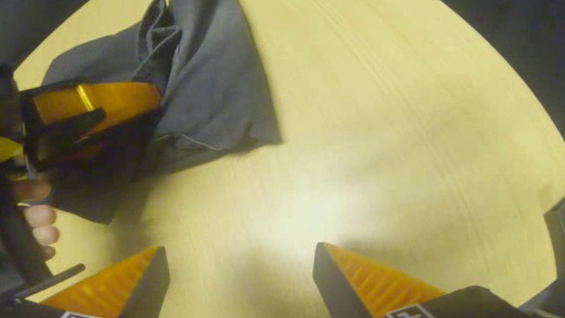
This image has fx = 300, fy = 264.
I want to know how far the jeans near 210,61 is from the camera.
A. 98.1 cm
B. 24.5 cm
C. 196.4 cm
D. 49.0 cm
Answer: B.
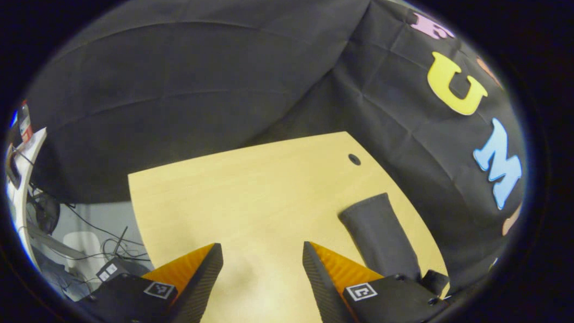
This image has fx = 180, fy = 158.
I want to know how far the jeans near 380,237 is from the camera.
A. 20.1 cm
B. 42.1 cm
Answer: B.
